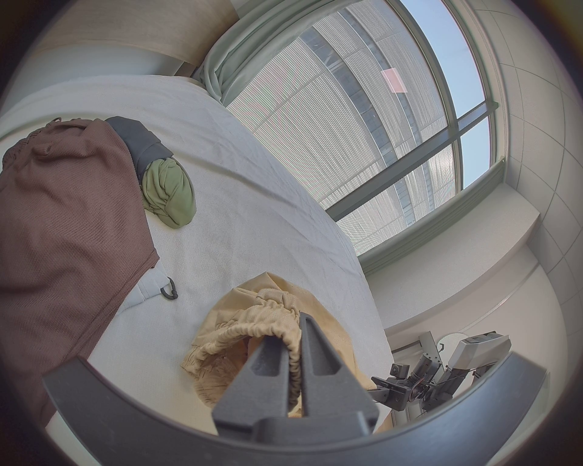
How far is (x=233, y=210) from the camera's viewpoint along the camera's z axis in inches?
14.65

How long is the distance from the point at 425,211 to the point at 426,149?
0.807 meters

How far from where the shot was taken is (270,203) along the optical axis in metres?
0.557

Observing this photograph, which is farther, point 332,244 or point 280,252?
point 332,244

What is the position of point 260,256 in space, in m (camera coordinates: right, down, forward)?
(-0.070, 0.055, 0.364)

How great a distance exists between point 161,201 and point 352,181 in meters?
1.494

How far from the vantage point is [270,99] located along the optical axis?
0.885m

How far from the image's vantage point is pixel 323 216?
46.63 inches

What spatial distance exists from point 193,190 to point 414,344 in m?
2.763

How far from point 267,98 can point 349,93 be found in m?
0.597

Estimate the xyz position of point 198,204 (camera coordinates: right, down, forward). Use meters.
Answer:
(-0.187, -0.058, 0.289)

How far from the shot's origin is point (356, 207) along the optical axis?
1.447m

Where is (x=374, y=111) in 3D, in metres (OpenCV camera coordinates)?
(0.668, -0.969, 0.959)

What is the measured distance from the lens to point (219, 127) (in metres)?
0.560

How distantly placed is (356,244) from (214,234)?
1.807 metres

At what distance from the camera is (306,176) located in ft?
4.363

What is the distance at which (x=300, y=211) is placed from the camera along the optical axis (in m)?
0.783

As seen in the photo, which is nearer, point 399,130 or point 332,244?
point 332,244

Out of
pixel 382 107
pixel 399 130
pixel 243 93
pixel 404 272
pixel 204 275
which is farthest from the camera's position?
pixel 404 272

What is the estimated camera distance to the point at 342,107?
37.41 inches

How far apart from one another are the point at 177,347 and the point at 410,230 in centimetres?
210.5

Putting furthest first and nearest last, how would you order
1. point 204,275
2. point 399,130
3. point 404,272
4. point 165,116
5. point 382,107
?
point 404,272
point 399,130
point 382,107
point 165,116
point 204,275

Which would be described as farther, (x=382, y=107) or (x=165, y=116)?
(x=382, y=107)
